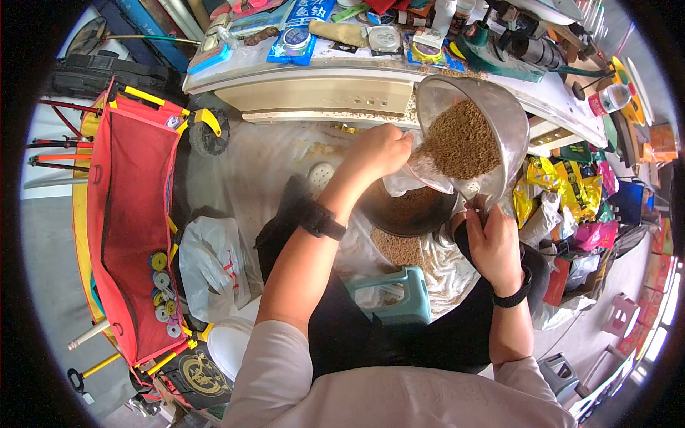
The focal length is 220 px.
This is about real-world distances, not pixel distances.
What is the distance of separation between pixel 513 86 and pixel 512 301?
1.409ft

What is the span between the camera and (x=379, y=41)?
33.5 cm

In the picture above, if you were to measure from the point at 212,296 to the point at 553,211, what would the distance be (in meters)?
1.432

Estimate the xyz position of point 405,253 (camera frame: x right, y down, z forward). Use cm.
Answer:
(18.9, 16.3, 78.6)

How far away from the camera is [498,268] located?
22.7cm

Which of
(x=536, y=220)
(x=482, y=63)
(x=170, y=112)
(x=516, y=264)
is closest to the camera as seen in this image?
(x=516, y=264)

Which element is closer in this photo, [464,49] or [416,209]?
[464,49]

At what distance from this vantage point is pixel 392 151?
0.269 meters

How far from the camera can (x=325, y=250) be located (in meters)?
0.269

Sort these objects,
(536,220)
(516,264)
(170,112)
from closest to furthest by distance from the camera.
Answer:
(516,264) < (170,112) < (536,220)

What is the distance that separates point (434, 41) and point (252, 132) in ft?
2.552

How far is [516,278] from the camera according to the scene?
0.727 ft

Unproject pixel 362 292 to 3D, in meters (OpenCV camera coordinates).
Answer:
(0.029, 0.330, 0.822)

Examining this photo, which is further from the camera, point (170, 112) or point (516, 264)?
point (170, 112)

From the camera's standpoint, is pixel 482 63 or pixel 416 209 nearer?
pixel 482 63

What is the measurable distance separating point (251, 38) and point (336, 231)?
19.06 inches

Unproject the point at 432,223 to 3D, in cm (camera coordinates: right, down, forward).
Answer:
(28.3, 5.0, 76.0)

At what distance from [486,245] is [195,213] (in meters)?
1.141

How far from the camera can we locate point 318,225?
0.254 meters

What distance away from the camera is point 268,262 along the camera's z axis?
30.0 cm

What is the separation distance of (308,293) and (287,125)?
72.7cm

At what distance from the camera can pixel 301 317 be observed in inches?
10.26

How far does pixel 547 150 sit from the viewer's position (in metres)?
0.599
